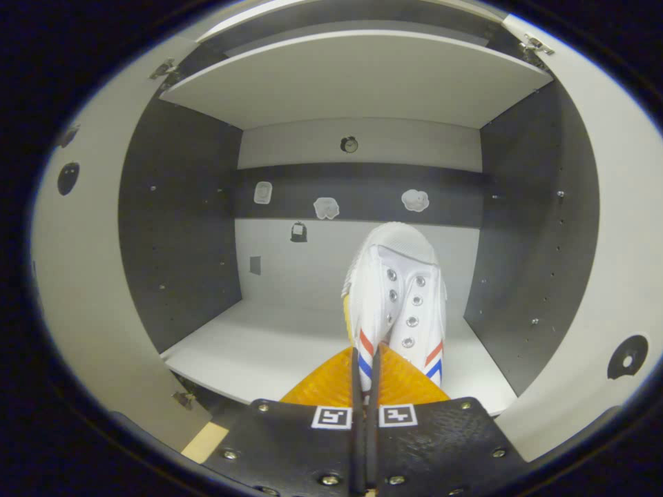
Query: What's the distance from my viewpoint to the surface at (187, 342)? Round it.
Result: ~28 cm
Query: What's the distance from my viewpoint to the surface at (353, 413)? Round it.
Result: ~6 cm
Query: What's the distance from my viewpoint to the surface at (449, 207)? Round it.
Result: ~34 cm
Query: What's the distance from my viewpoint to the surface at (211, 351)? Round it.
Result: ~27 cm
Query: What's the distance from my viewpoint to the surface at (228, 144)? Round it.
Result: ~36 cm
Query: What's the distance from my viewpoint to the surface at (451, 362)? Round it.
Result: ~25 cm
